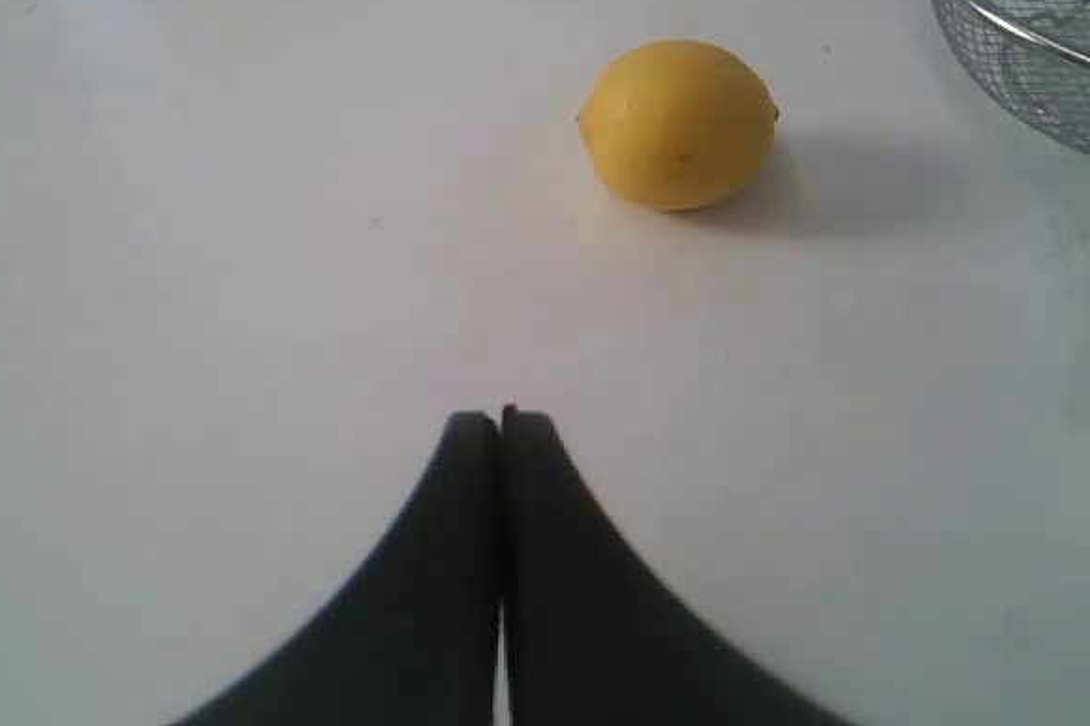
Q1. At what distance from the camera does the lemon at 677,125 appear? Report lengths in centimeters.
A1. Roughly 28.1 cm from the viewpoint.

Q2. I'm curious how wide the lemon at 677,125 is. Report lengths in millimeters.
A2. About 59 mm across.

